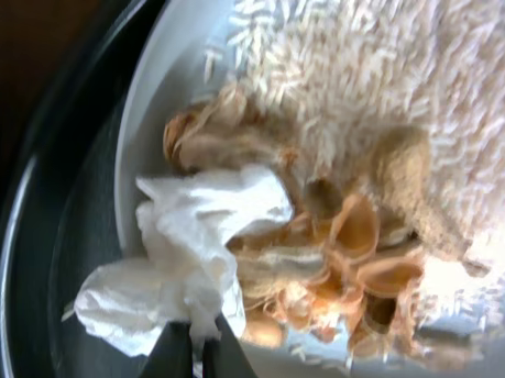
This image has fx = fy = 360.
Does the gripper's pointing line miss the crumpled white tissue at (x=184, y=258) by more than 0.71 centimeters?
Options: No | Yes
Yes

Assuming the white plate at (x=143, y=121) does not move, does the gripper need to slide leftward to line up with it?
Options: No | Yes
Yes

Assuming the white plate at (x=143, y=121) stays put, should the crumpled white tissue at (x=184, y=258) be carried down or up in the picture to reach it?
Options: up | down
up

